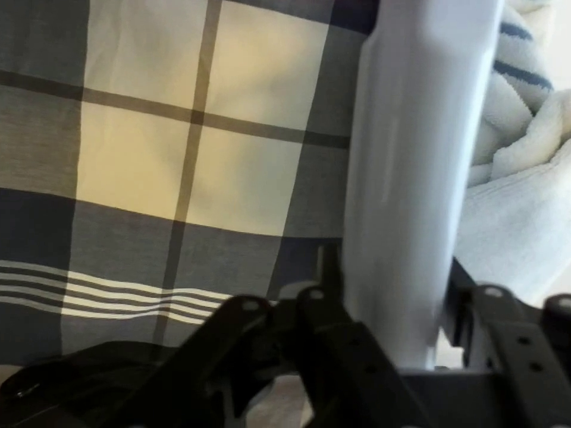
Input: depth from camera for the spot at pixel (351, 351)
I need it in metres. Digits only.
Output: 0.093
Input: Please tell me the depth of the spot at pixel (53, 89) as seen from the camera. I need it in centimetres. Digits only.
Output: 30.5
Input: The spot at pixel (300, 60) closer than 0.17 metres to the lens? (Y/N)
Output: N.
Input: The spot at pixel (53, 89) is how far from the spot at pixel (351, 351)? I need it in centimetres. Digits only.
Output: 29.6
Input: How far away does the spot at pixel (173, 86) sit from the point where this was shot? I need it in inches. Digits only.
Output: 12.1
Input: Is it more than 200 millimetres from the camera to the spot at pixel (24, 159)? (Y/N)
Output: Y.
